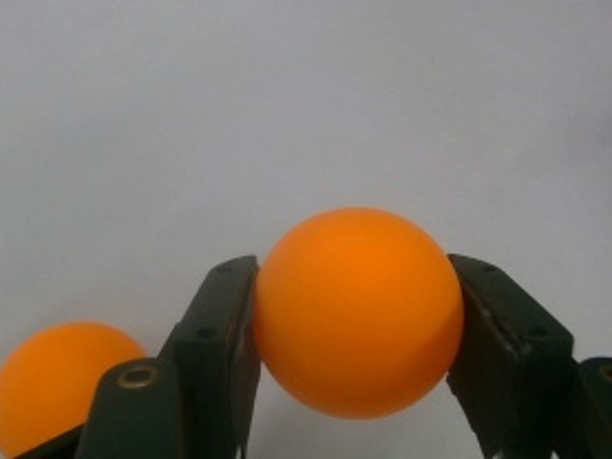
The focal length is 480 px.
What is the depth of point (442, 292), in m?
0.08
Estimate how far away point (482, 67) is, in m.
0.28
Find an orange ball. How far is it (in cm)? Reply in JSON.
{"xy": [359, 314], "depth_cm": 6.5}
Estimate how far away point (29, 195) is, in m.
0.17
